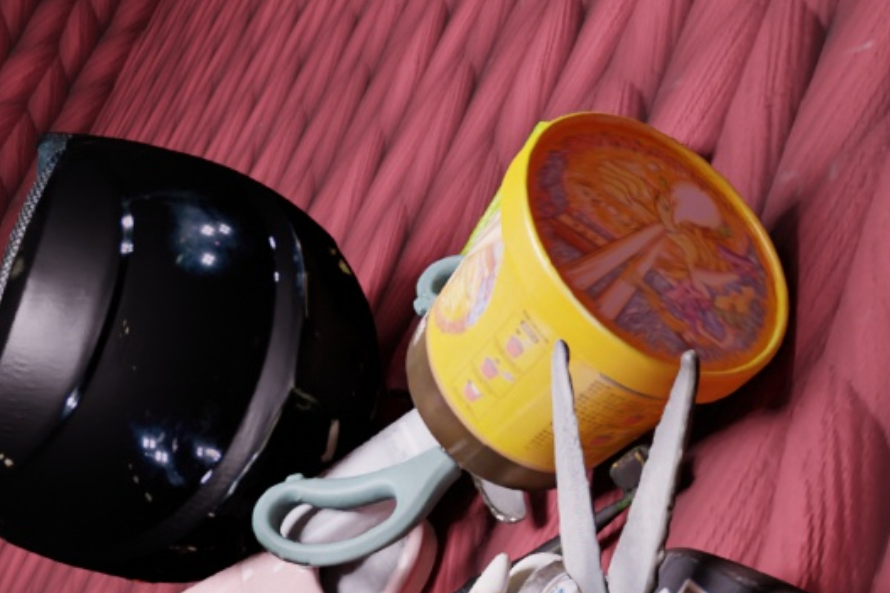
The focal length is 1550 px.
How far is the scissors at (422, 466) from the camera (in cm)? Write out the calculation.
Edge pixels: (447, 256), (517, 520)
Actual size across the line of sight ≈ 12.7 cm
Size in the image = √((517 - 447)² + (520 - 256)²) = 273 px
Distance from the camera = focal length · actual size / size in the image = 1550 · 12.7 / 273 = 72.1 cm
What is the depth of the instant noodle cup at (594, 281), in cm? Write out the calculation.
Edge pixels: (690, 149), (498, 485)
Actual size across the line of sight ≈ 15.0 cm
Size in the image = √((690 - 498)² + (485 - 149)²) = 387 px
Distance from the camera = focal length · actual size / size in the image = 1550 · 15.0 / 387 = 60.1 cm
